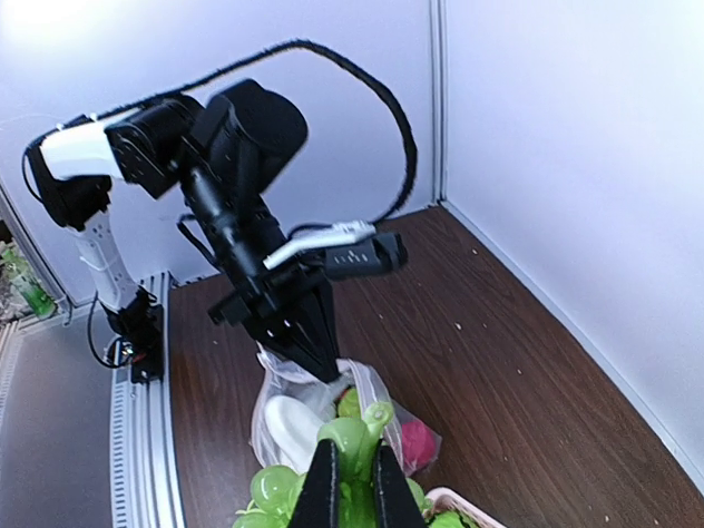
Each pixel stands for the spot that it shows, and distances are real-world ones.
| Distance (the spot at x=133, y=496, the spot at x=431, y=78) | 1013 mm |
| the spot at x=431, y=78 z distance from camera | 793 mm |
| d(the spot at x=597, y=345, the spot at x=410, y=110) | 646 mm |
